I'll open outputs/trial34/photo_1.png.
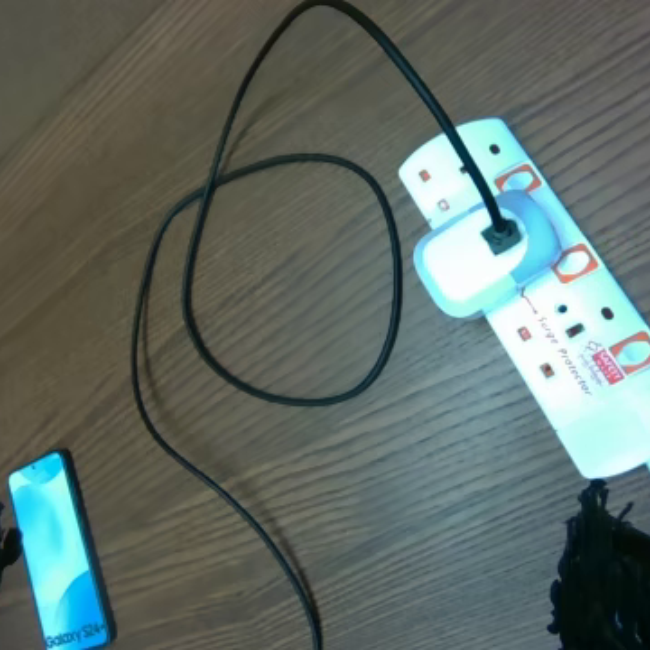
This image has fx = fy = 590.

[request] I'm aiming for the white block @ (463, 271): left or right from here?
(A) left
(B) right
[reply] (B)
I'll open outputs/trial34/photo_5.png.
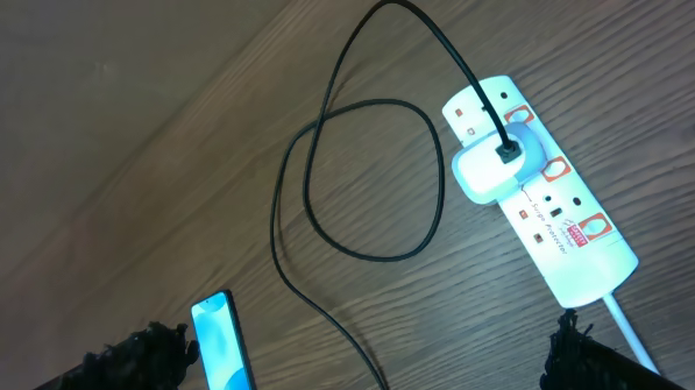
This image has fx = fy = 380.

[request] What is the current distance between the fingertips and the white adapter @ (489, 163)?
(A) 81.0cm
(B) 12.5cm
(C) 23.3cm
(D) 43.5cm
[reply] (C)
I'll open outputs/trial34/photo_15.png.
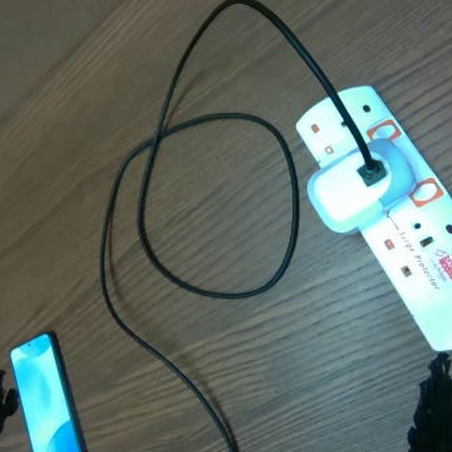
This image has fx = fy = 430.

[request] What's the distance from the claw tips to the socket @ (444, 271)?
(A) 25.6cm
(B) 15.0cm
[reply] (A)
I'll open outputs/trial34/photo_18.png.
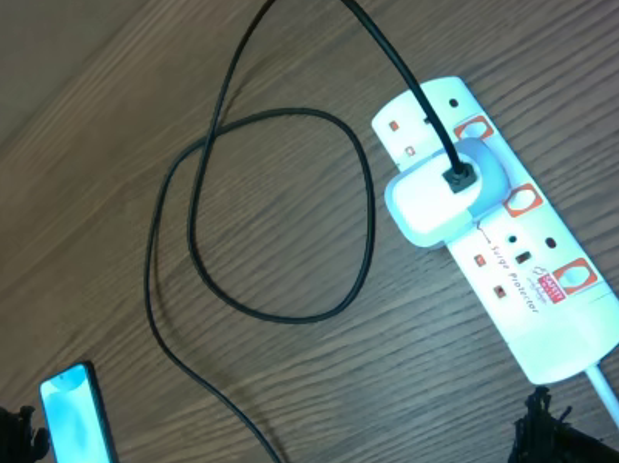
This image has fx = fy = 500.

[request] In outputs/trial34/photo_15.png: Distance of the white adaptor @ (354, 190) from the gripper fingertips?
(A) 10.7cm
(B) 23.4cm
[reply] (B)
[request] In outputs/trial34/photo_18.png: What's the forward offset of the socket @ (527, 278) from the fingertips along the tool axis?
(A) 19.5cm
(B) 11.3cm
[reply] (A)
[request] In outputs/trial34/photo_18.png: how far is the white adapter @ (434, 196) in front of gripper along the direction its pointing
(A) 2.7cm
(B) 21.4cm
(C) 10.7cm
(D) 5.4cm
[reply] (B)
